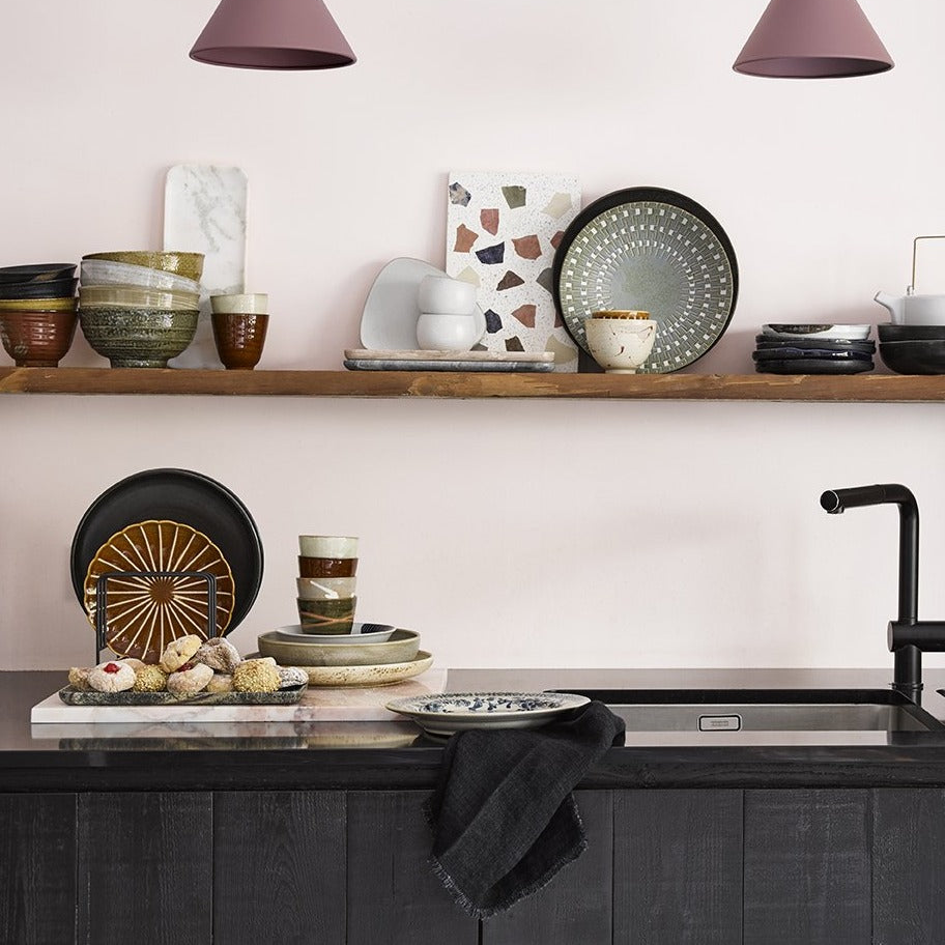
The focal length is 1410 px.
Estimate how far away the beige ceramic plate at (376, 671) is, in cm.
211.1
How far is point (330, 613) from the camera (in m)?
2.184
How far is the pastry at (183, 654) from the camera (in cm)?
205.9
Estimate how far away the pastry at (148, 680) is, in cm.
201.2
